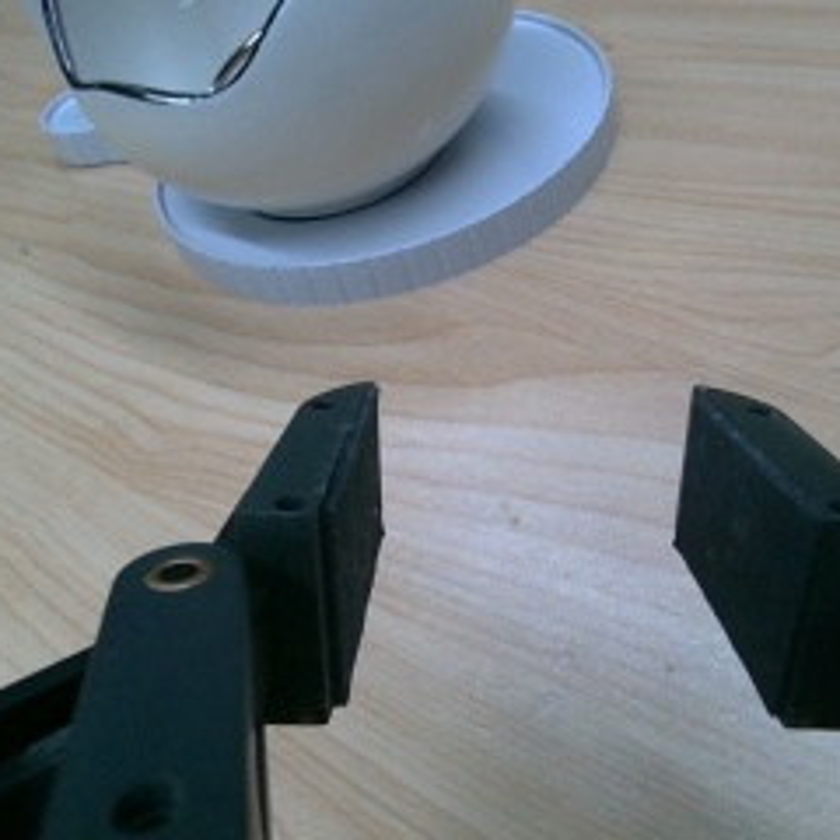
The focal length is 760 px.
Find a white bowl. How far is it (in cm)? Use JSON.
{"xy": [278, 103], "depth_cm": 18.2}
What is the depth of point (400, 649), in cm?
15.9
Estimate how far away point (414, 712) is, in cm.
15.1
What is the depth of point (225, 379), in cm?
22.2
